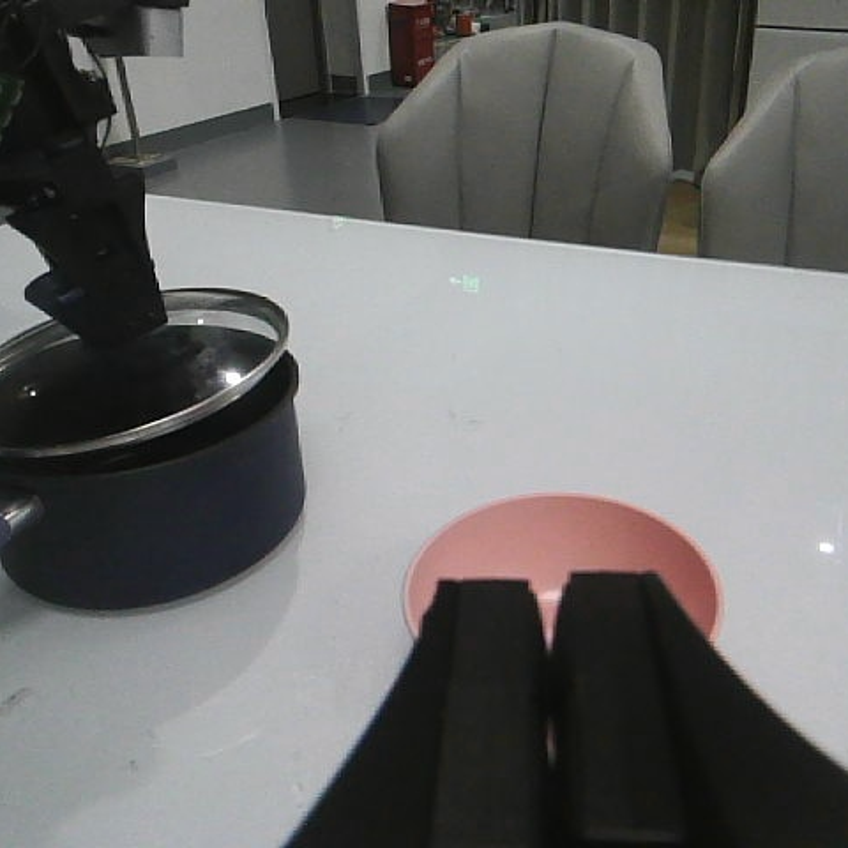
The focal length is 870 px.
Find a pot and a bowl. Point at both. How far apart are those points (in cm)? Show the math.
Pot: at (135, 469), depth ≈ 39.7 cm
Bowl: at (536, 539), depth ≈ 43.0 cm
Offset across the image ≈ 18.6 cm
Depth offset = 43.0 - 39.7 = 3.3 cm
Total distance = √(offset across the image² + depth offset²) = √(18.6² + 3.3²) = 18.9 cm
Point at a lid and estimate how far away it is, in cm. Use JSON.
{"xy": [48, 396], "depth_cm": 44.0}
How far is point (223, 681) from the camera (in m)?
0.40
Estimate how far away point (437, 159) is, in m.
1.39
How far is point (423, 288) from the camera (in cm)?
82.9
